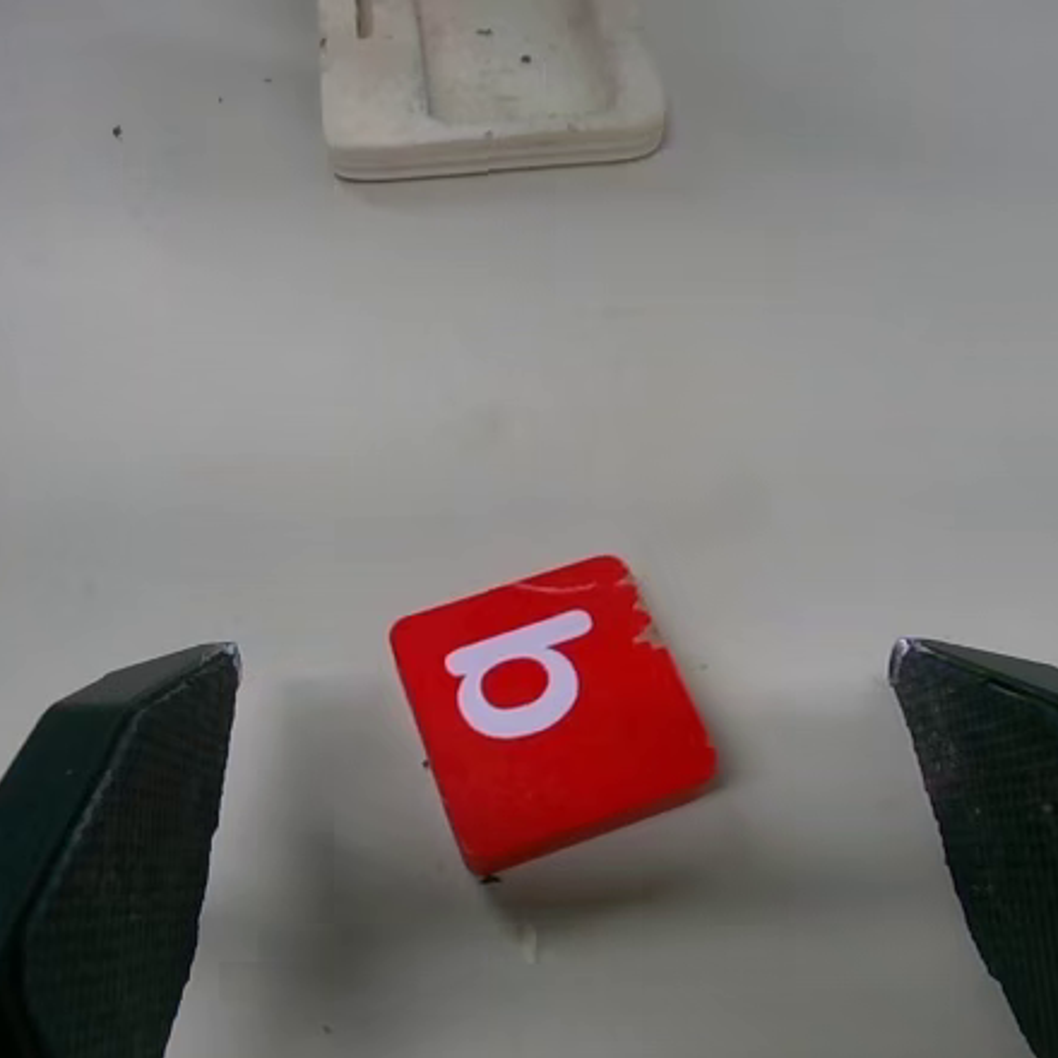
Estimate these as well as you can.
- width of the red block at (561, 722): 3 cm
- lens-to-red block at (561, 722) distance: 10 cm
